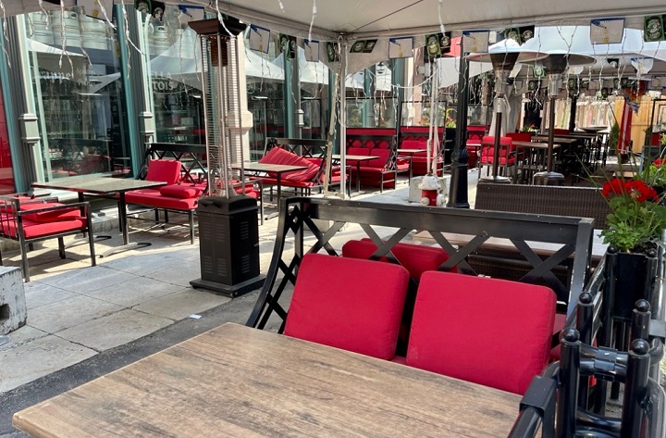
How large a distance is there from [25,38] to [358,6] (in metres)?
5.24

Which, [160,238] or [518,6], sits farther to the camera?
[160,238]

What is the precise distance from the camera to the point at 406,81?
21.0 m

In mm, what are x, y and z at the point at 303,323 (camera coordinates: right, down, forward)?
(-154, 553, 2758)

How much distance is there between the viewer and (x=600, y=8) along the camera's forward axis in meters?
5.41

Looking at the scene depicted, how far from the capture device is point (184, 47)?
10.7 meters

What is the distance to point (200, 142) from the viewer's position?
11133mm

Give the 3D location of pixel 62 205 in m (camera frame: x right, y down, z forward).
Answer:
(-3.10, -0.16, 5.98)

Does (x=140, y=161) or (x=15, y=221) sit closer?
(x=15, y=221)

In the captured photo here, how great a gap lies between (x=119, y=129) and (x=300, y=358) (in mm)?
8491

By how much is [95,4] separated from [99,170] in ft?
17.5

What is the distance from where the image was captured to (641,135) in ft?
81.9

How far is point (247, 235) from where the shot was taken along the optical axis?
17.9ft

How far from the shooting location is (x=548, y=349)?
220 cm

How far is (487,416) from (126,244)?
6.45 m

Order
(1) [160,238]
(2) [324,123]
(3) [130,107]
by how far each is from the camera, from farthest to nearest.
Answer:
1. (2) [324,123]
2. (3) [130,107]
3. (1) [160,238]

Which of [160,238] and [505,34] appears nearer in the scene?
[505,34]

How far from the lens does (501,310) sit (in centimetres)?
224

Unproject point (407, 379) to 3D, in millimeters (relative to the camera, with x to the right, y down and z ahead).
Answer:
(269, 577, 1880)

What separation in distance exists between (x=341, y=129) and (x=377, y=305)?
5.18m

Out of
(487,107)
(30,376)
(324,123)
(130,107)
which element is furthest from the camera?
(487,107)

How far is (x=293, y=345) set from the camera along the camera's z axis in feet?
7.19

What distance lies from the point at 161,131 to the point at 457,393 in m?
9.41
